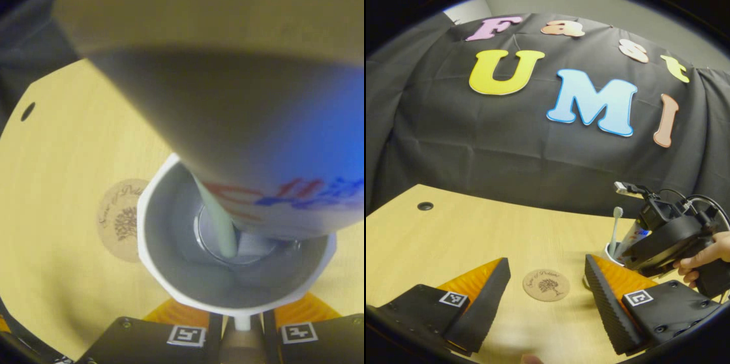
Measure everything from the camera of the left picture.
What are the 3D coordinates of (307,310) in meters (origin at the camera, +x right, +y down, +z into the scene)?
(0.051, 0.068, 0.066)

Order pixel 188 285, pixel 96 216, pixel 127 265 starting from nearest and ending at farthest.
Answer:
pixel 188 285, pixel 127 265, pixel 96 216

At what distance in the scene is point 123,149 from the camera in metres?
0.244

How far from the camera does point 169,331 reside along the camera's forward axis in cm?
6.5

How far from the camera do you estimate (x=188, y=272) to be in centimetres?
9.4

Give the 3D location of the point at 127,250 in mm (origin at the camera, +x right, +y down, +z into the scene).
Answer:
(-61, 78, 205)

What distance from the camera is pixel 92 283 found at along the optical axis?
21.5 centimetres

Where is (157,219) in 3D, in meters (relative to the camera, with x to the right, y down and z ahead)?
(-0.012, 0.019, 0.095)

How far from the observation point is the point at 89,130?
10.90 inches

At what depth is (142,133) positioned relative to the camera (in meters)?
0.241

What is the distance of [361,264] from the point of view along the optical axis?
12.9 centimetres

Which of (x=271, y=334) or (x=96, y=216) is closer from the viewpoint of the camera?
(x=271, y=334)

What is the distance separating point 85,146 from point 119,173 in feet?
0.283

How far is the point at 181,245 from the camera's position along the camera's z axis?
0.110m

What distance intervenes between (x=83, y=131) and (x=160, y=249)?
263 mm

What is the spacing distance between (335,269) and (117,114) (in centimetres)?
32.7

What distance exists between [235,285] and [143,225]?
2.34 inches

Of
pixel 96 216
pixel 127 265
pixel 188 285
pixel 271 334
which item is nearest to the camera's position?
pixel 271 334

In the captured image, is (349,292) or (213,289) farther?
(349,292)

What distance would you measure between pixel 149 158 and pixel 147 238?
0.508 ft

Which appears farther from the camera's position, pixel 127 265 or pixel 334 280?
pixel 127 265

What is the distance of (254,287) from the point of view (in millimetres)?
88

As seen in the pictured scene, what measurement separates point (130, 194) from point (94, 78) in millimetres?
280
